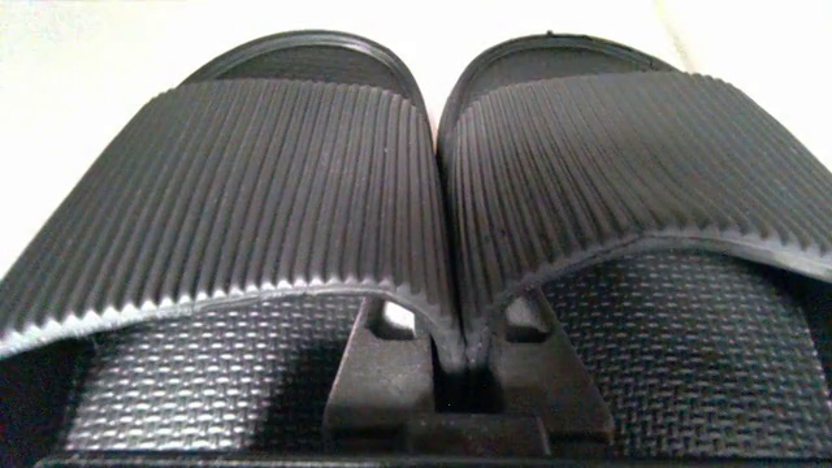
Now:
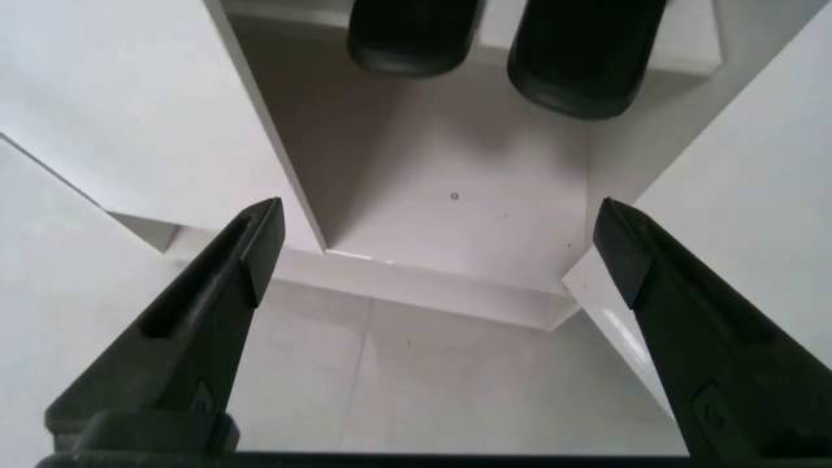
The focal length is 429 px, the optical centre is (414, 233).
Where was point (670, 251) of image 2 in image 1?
on the gripper
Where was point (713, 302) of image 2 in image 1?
on the gripper
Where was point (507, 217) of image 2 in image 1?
out of view
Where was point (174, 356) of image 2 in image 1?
on the gripper
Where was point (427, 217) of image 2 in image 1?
out of view
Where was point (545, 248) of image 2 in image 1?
out of view
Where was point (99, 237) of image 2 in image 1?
out of view
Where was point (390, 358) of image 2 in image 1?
out of view
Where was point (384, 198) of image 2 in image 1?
out of view
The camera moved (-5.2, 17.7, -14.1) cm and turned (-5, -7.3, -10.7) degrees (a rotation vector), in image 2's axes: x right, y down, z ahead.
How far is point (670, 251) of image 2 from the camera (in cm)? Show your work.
Same point in image 1: it moves with the camera, so can't triangulate
Estimated depth ≈ 10.9 cm
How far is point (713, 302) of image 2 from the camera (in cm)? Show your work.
Same point in image 1: it moves with the camera, so can't triangulate
Estimated depth ≈ 9.3 cm
